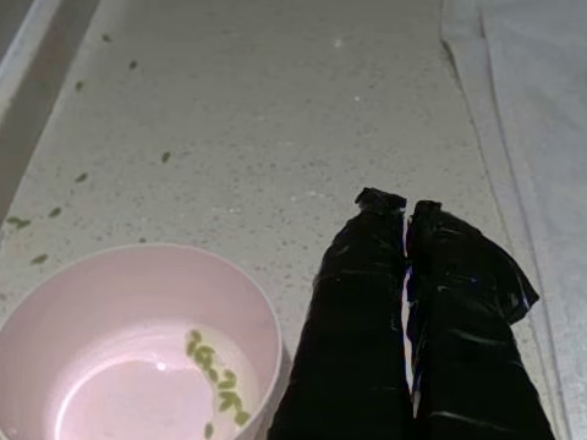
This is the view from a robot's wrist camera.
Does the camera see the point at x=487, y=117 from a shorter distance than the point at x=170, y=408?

no

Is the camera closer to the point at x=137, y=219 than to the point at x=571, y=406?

no

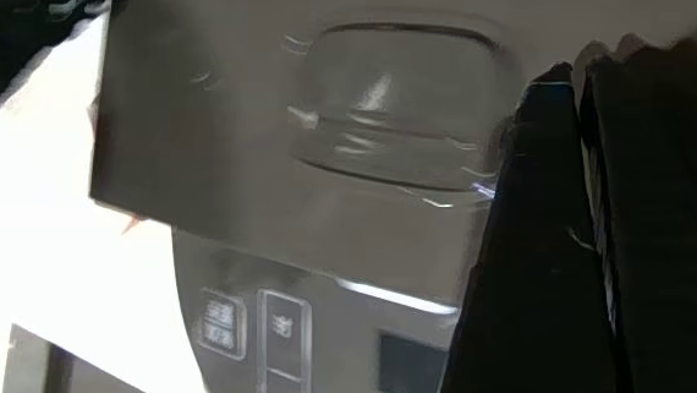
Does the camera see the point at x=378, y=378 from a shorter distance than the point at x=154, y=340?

yes

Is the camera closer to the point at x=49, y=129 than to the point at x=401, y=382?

no

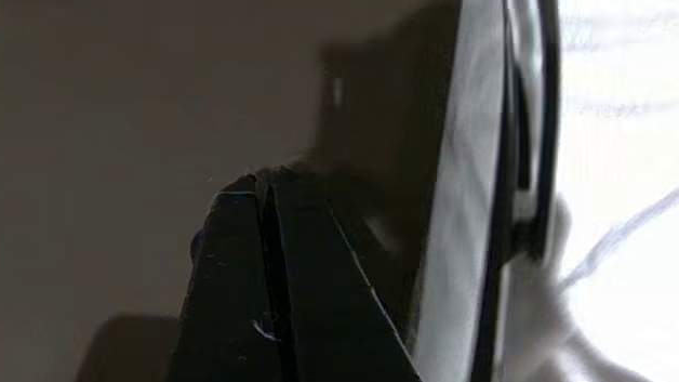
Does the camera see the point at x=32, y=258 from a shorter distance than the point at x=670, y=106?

yes

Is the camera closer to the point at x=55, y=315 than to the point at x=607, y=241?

yes

